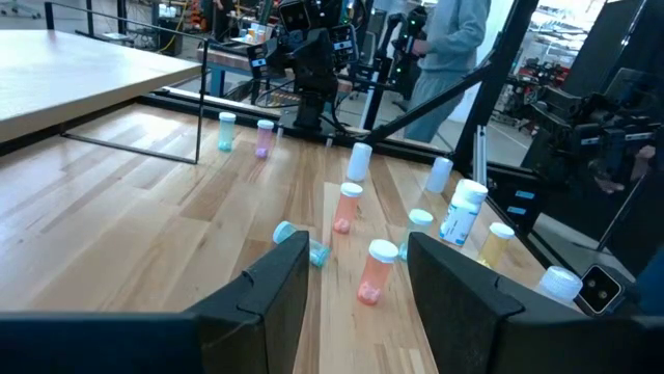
[request] Assuming they are the same real size, which would fill more of this camera's frame, the white bottle located at (x=471, y=192) or the white cap located at (x=384, y=250)?
[reply] The white cap.
[request] Switching sharp focus from the white bottle located at (x=471, y=192) to the white cap located at (x=384, y=250), should the focus distance move nearer or farther?
[reply] Nearer.
